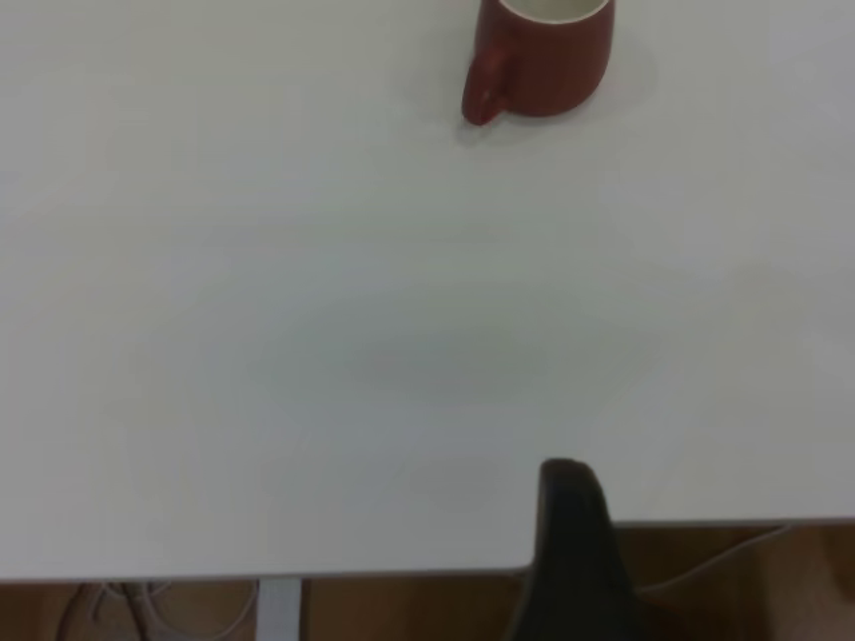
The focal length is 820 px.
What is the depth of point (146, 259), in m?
0.54
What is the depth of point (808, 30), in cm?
61.8
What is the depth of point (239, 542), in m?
0.46
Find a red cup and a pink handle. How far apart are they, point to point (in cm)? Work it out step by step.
Red cup: at (541, 50), depth ≈ 50.9 cm
Pink handle: at (485, 100), depth ≈ 54.5 cm
Gap in the image plane ≈ 3.9 cm
Depth gap = 54.5 − 50.9 = 3.6 cm
Total distance = √(gap in the image plane² + depth gap²) = √(3.9² + 3.6²) = 5.3 cm
